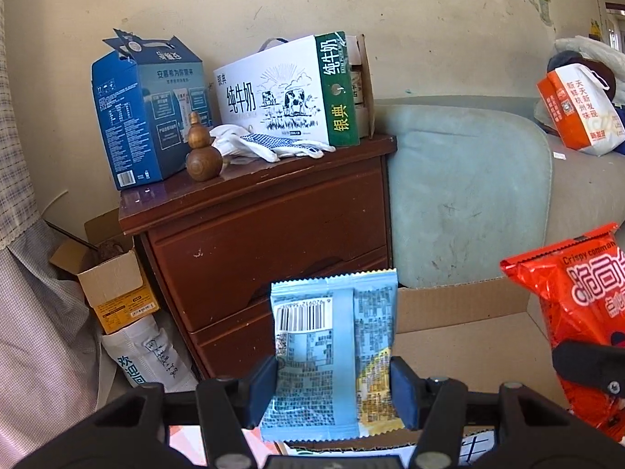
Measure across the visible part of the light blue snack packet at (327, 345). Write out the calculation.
Actual size ~ 7.9 cm
Endpoints: (324, 277), (332, 440)
Size in the image = sqrt((332 - 324)**2 + (440 - 277)**2) = 163 px
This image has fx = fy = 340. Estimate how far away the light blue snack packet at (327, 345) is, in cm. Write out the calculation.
Depth = focal length * actual size / size in the image = 340 * 7.9 / 163 = 16.5 cm
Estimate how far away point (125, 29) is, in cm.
52.0
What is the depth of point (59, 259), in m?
0.49
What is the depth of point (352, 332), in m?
0.15
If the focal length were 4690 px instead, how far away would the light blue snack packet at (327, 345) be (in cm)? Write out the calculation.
Depth = focal length * actual size / size in the image = 4690 * 7.9 / 163 = 227.3 cm
